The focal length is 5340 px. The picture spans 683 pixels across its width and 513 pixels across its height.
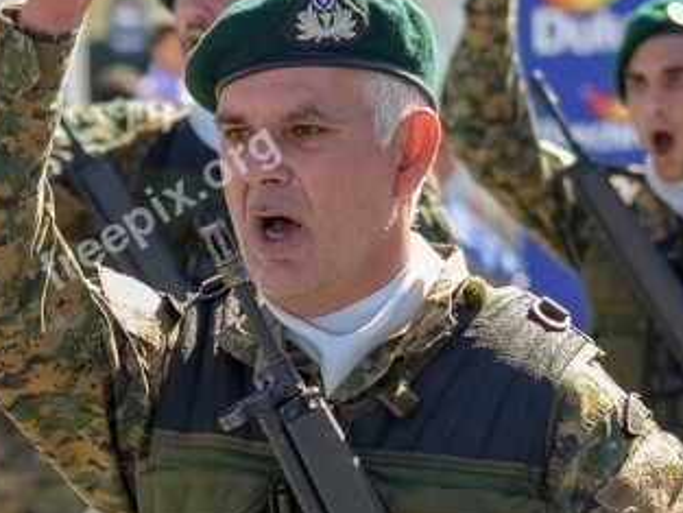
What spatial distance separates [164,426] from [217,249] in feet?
1.40

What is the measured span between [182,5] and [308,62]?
5659 mm

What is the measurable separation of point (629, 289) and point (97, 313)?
6.05m

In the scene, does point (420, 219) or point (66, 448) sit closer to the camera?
point (66, 448)

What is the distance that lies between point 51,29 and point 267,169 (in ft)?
1.21

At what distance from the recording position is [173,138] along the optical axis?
12.4 meters

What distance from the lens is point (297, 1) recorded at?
21.4 feet

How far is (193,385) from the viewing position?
677 cm

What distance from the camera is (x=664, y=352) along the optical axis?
1261cm

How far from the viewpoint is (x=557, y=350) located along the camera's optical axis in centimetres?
659

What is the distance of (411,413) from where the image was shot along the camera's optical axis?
21.6ft

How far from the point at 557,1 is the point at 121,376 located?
47.9 feet

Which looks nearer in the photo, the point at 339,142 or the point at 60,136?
the point at 339,142

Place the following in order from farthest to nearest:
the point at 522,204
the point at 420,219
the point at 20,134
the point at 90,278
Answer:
the point at 522,204 > the point at 420,219 > the point at 90,278 > the point at 20,134

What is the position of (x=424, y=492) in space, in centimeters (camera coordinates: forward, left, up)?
(647, -10, -29)

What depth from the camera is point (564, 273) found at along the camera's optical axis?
20354 mm

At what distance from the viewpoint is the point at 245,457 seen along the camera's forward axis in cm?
662

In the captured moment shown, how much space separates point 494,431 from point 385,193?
0.34m

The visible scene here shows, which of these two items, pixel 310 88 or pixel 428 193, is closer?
pixel 310 88

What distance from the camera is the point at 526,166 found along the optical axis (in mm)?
12844

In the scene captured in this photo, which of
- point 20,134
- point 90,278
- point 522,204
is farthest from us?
point 522,204

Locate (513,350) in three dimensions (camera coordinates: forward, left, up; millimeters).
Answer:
(6600, -213, -116)

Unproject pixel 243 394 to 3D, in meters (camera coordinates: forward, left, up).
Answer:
(6.70, 0.12, -0.17)
